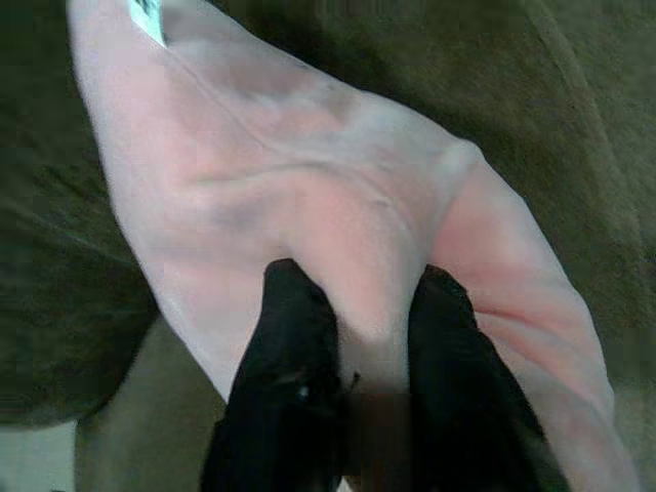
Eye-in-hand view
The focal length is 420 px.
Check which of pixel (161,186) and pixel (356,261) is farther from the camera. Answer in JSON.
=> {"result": "pixel (161,186)"}
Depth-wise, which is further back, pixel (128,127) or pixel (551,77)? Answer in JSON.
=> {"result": "pixel (551,77)"}
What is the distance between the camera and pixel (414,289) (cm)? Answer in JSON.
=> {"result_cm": 6.9}
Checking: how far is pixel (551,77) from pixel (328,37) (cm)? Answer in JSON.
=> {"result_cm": 11.4}
